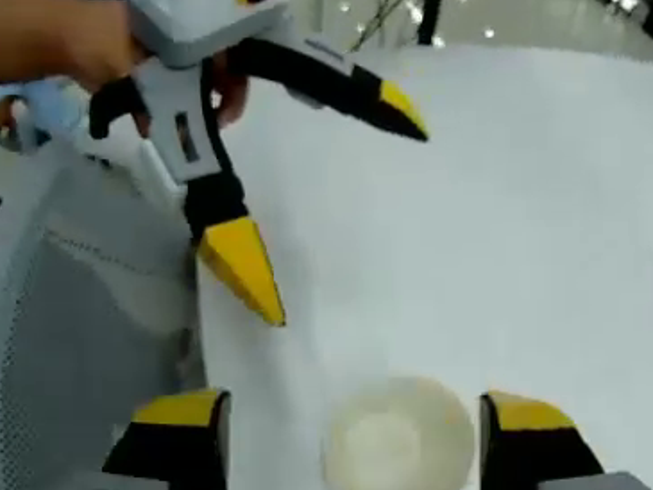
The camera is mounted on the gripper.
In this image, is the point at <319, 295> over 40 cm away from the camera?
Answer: nope
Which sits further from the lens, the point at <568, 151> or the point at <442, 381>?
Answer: the point at <568, 151>
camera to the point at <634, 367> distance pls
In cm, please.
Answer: 26.1 cm
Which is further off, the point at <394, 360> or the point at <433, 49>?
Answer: the point at <433, 49>
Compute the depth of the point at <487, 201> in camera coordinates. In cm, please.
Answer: 36.3 cm
